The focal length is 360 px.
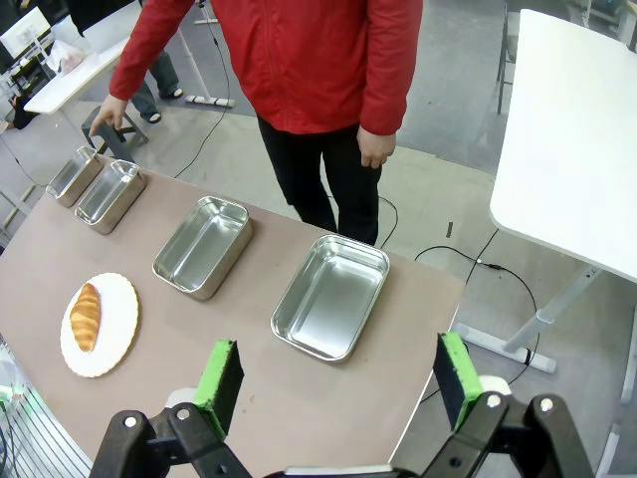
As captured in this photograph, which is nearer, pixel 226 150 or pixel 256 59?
pixel 256 59

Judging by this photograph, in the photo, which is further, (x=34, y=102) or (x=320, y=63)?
(x=34, y=102)

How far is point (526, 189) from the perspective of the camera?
0.629 meters

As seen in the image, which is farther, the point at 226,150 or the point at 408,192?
the point at 226,150

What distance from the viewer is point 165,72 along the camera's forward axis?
8.230 feet

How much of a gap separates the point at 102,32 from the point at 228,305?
173.8cm

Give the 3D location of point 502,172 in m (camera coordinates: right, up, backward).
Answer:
(0.373, 0.149, -0.659)

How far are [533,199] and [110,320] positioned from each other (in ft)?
2.837

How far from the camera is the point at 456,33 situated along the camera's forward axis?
8.453ft

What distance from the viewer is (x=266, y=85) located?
0.742 m

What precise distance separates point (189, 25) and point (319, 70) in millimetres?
4126

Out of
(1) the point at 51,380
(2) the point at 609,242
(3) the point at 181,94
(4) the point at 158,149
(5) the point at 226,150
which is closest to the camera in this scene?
(2) the point at 609,242

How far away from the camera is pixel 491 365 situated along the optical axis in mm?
1242

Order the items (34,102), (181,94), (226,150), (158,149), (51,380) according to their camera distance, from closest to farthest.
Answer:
(51,380) < (34,102) < (226,150) < (158,149) < (181,94)

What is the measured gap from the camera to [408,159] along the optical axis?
189.8 cm

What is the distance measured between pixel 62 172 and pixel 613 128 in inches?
61.40

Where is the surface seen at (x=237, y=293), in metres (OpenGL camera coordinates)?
(-0.143, -0.082, -0.612)

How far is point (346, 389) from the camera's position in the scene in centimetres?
49.6

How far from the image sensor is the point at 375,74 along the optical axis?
59.2cm

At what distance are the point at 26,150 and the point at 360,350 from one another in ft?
13.959

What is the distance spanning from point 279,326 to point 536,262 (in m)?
1.395

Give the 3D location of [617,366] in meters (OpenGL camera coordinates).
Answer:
(1.280, -0.518, -1.093)

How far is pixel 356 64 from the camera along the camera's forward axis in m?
0.660
